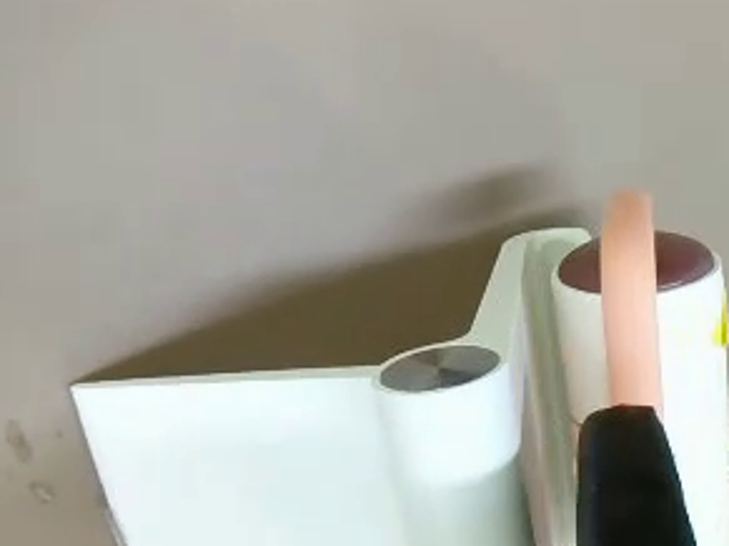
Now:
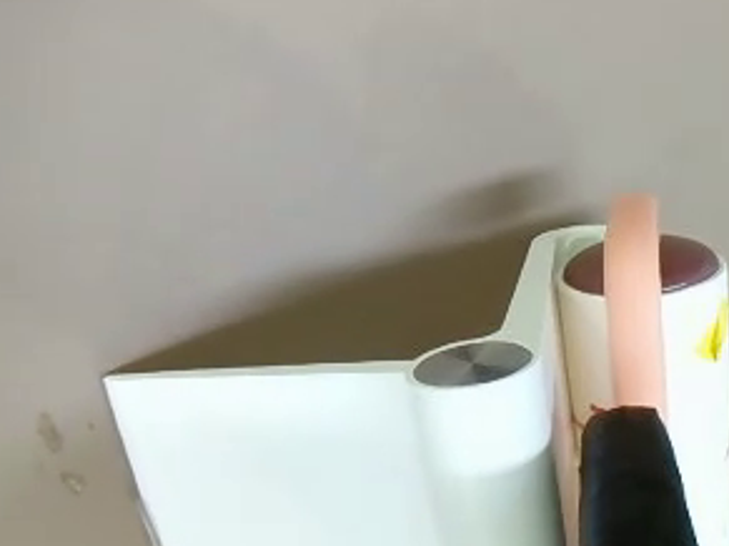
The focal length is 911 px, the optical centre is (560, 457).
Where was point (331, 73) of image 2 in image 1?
[299, 76]
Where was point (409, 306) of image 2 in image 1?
[379, 311]
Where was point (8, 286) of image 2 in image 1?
out of view
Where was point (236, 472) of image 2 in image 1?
[205, 480]
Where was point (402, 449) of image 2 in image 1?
[371, 456]
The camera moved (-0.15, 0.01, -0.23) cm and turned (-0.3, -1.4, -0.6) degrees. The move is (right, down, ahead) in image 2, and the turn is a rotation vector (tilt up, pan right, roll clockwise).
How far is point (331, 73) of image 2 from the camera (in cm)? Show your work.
Same point in image 1: (299, 76)
Lens distortion: too large to triangulate
Estimated depth ≈ 20.8 cm
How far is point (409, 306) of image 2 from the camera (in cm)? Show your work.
Same point in image 1: (379, 311)
Lens distortion: small
With the camera's turn undone = (379, 311) rotated by (0.3, 1.4, 0.6) degrees = (403, 305)
Shift in x = 403 − 409 = -6 px, too small to triangulate
Estimated depth ≈ 24.2 cm
